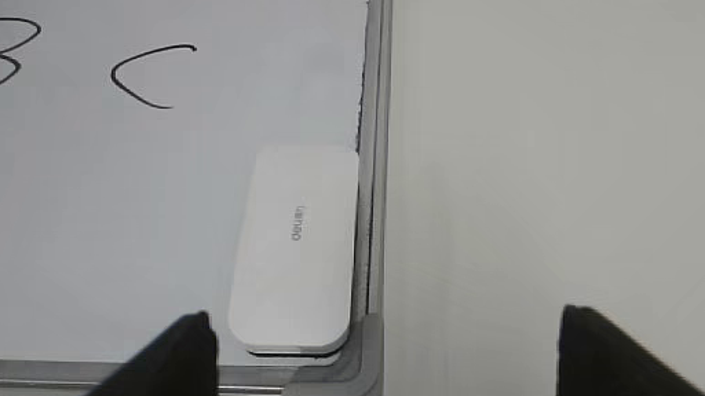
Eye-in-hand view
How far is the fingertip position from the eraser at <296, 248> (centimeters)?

23.8

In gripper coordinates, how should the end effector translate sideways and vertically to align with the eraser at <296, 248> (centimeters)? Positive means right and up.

(-4.2, -8.9)

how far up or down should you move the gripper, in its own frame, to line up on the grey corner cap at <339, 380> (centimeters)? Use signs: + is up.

-13.6

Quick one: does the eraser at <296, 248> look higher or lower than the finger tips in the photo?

higher

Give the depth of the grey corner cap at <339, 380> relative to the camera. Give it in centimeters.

32.9

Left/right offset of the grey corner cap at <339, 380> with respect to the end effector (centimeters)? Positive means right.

-1.9

